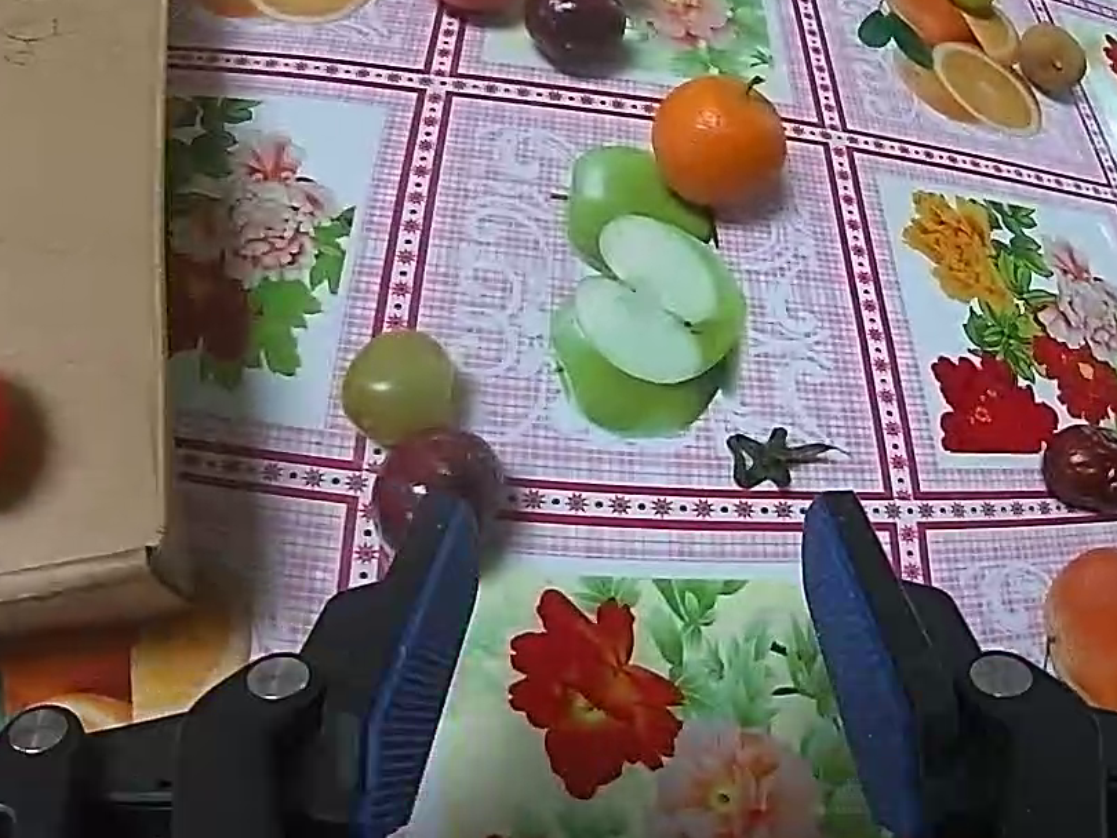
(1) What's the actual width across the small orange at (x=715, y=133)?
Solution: 35mm
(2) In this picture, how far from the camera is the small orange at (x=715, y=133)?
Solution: 216mm
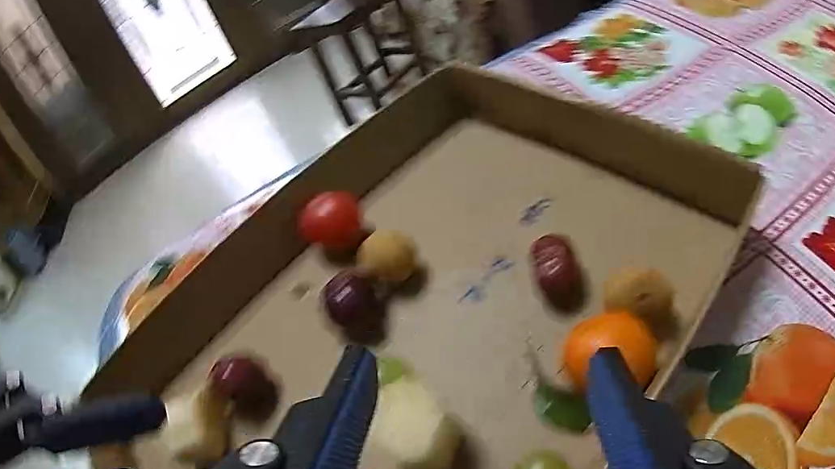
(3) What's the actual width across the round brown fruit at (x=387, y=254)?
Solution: 28mm
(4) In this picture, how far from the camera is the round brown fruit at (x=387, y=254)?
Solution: 227mm
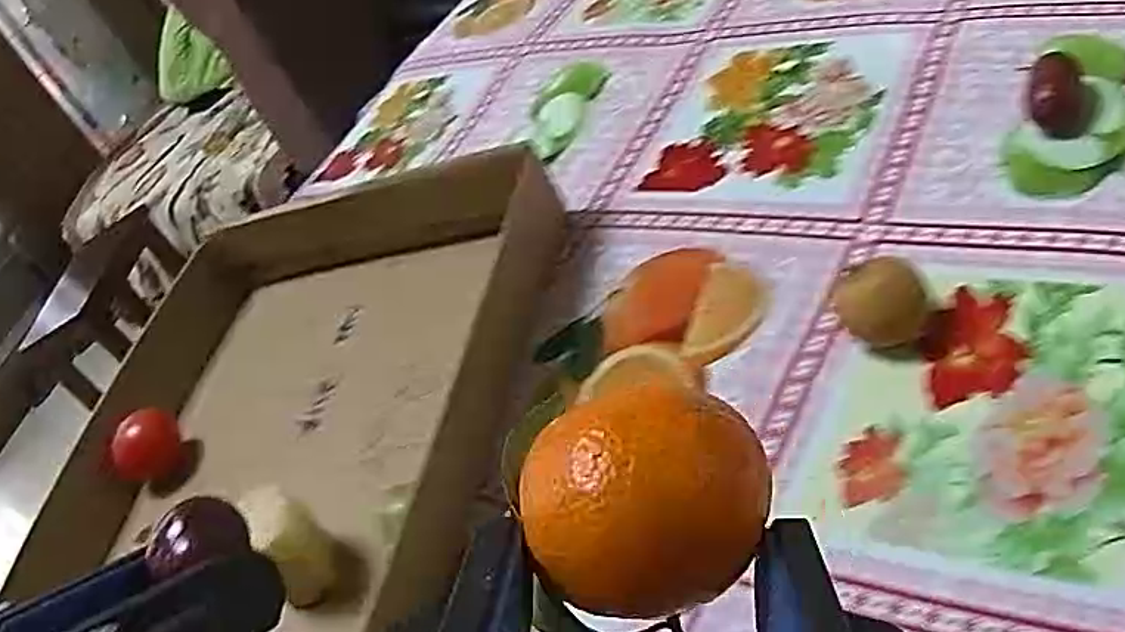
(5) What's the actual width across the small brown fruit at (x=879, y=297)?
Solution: 25mm
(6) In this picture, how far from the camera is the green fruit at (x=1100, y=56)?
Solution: 293mm
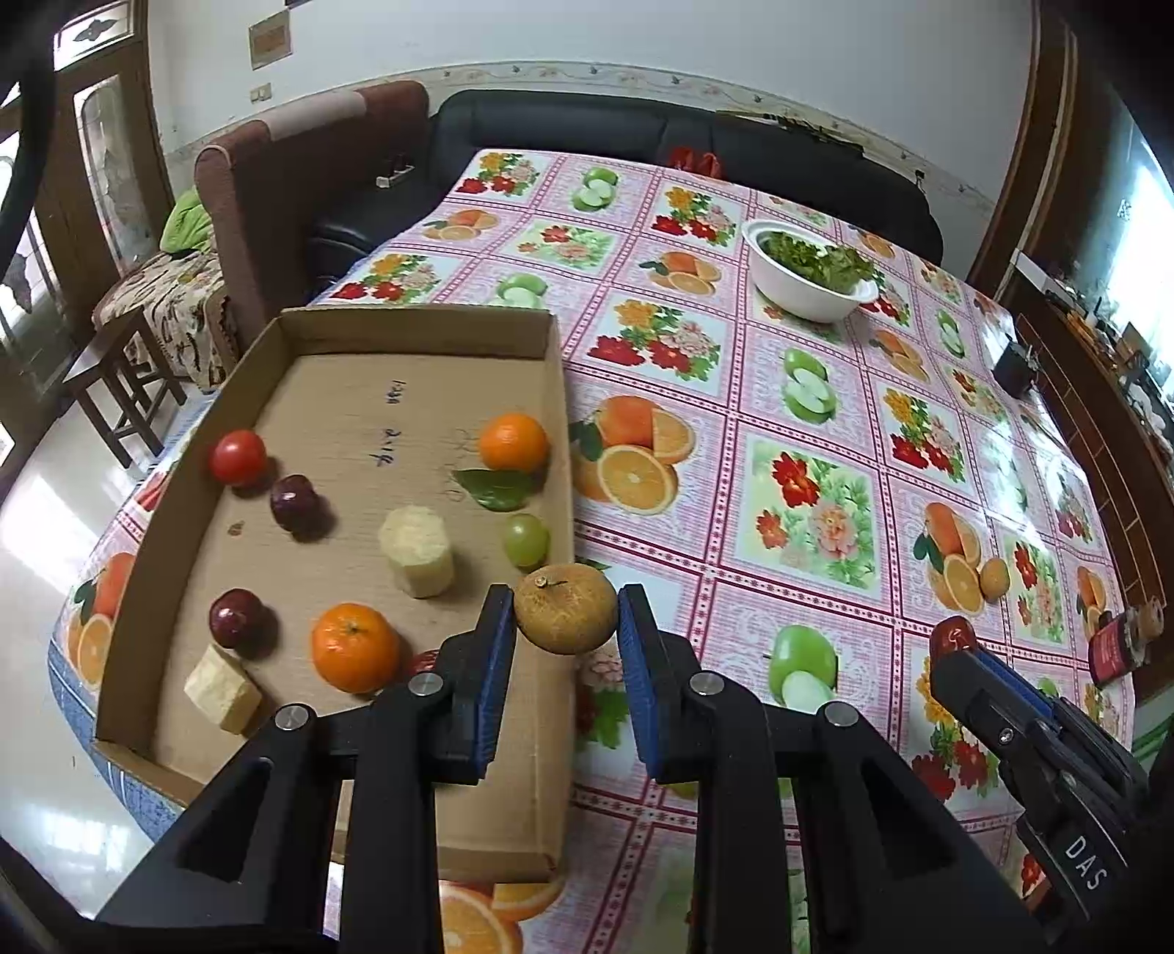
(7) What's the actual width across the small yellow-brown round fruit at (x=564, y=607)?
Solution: 26mm
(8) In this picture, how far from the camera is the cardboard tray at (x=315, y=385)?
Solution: 272mm
